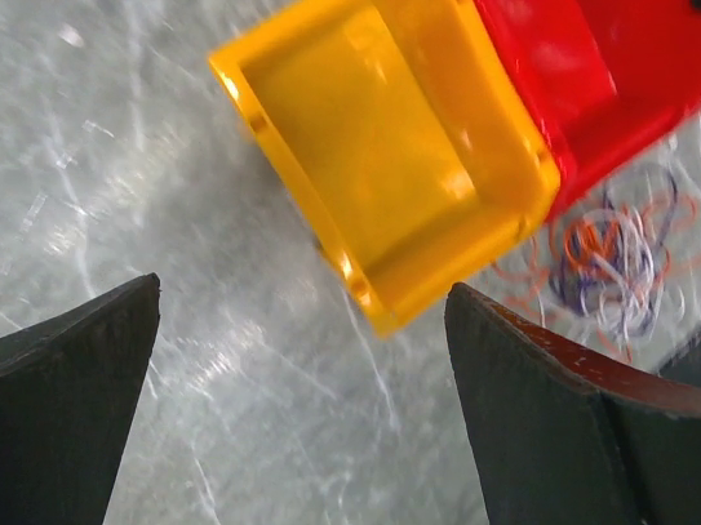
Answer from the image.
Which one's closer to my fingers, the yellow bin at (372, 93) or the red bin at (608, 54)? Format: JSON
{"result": "yellow bin"}
